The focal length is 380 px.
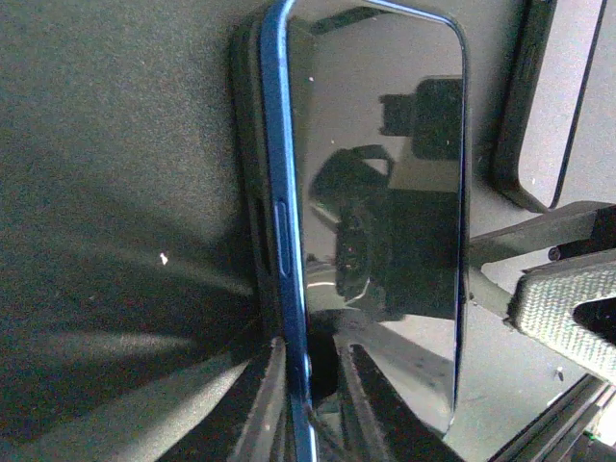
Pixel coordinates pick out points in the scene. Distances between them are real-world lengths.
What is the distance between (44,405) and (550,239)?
0.164 meters

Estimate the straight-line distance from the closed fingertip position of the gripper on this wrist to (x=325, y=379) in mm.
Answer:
8

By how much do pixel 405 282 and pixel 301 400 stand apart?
0.139ft

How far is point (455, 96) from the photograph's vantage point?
4.36 inches

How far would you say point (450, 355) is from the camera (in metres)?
0.135

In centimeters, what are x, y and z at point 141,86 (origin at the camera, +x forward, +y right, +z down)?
(7.3, -3.3, -2.9)

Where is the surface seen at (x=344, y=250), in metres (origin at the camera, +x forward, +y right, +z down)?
(0.089, 0.008, 0.004)

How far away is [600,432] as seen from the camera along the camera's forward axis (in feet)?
1.403

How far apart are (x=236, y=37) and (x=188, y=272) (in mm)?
54

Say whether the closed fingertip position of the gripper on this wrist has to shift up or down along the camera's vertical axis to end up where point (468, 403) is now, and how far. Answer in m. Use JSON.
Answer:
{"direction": "down", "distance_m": 0.060}

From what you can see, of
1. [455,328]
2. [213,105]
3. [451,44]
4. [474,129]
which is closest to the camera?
[213,105]

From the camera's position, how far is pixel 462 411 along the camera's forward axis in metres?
0.203

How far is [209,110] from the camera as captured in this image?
83mm

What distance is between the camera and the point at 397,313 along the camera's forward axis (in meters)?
0.105

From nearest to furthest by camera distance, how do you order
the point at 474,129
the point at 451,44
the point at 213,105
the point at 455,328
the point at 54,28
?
the point at 54,28 < the point at 213,105 < the point at 451,44 < the point at 455,328 < the point at 474,129

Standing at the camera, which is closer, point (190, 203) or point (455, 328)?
point (190, 203)

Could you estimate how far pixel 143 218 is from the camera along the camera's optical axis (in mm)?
78

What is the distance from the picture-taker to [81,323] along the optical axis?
73 mm

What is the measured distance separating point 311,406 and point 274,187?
51 millimetres

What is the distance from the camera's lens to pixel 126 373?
8.0cm

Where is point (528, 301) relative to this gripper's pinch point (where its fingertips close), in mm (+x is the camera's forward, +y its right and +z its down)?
(6, 59, -15)

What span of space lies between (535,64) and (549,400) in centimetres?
29.3

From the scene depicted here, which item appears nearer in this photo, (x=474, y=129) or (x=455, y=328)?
(x=455, y=328)

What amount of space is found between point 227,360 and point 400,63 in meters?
0.086

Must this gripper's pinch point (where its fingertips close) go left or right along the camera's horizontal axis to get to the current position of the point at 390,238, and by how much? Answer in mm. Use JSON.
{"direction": "right", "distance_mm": 21}

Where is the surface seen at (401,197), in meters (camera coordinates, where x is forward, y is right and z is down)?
(0.100, 0.024, -0.010)

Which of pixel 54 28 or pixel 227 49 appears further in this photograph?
pixel 227 49
